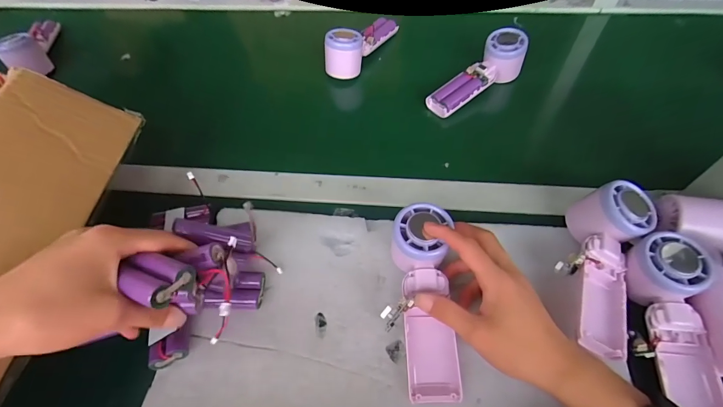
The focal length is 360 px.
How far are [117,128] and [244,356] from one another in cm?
25.3

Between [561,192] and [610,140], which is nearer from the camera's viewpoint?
[561,192]

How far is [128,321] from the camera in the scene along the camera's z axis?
239mm

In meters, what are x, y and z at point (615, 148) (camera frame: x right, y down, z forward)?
(0.439, -0.095, 0.615)

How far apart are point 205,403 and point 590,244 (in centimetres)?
36.9

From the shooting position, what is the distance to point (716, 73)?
1.726ft

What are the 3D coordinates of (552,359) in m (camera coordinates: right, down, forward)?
(0.141, 0.115, 0.262)

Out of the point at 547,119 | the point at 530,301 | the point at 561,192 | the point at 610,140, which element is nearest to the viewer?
the point at 530,301

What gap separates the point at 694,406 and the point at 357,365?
0.281m

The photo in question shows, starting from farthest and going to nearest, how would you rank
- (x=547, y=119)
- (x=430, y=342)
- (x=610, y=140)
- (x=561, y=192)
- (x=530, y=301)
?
(x=547, y=119), (x=610, y=140), (x=561, y=192), (x=430, y=342), (x=530, y=301)

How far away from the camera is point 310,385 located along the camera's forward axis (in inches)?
11.94

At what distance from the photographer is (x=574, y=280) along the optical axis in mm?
327

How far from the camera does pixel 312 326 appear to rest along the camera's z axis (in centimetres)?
33.5

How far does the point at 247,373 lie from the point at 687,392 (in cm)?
37.6

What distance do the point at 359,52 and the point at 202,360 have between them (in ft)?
1.459

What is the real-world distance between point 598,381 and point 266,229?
319 millimetres

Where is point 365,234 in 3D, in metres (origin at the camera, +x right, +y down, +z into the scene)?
(0.004, 0.033, 0.384)

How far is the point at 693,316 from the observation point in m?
0.297

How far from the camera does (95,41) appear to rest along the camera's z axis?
1053 millimetres

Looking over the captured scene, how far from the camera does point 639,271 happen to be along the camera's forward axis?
0.314m

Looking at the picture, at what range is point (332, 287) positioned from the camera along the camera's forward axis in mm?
354

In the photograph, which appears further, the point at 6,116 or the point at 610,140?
the point at 610,140

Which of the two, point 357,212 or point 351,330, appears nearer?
point 351,330
